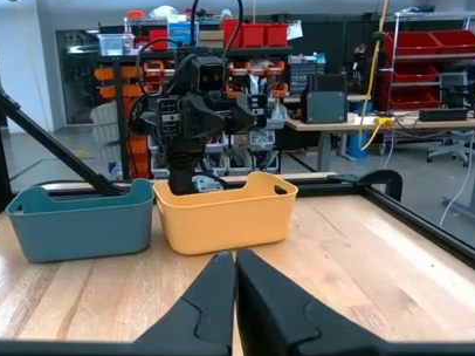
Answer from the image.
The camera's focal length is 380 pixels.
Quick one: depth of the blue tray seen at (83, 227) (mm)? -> Around 516 mm
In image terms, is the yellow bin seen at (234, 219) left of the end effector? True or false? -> False
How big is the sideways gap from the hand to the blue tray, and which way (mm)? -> 162 mm to the left
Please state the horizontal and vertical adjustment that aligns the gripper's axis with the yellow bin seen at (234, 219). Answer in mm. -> 46 mm to the right / 162 mm down
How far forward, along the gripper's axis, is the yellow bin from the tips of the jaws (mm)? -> Around 402 mm
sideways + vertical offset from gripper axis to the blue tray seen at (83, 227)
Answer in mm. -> 162 mm to the left / 162 mm down
